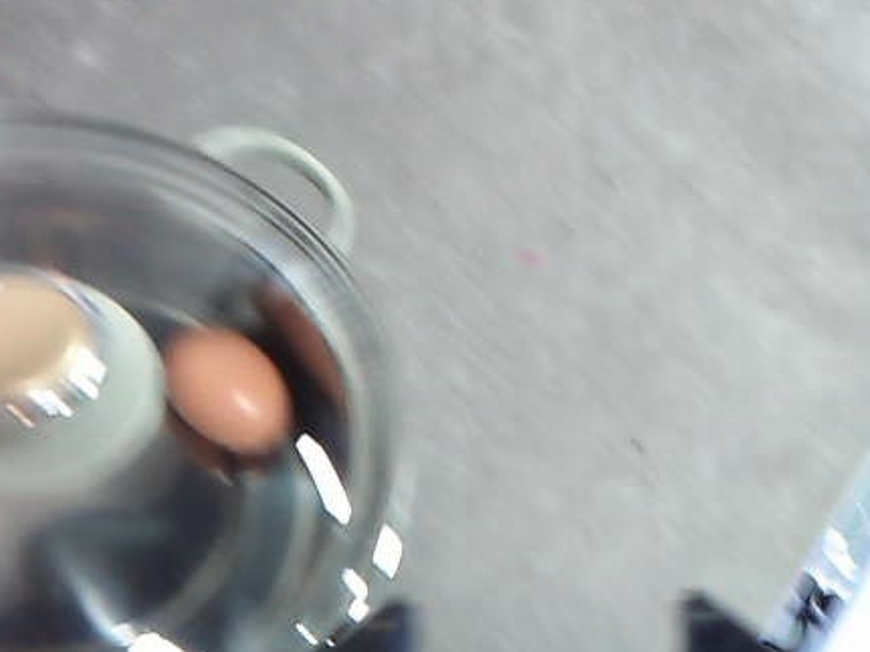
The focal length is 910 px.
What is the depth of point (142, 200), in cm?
36.0
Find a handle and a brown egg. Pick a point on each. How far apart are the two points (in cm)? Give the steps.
Handle: pixel (233, 144), depth ≈ 38.4 cm
Brown egg: pixel (229, 392), depth ≈ 38.7 cm
Difference in the image plane ≈ 10.3 cm
Depth difference = 38.7 - 38.4 = 0.3 cm
Straight-line distance = √(difference in the image plane² + depth difference²) = √(10.3² + 0.3²) = 10.3 cm
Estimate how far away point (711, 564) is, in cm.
52.2
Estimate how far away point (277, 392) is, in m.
0.396
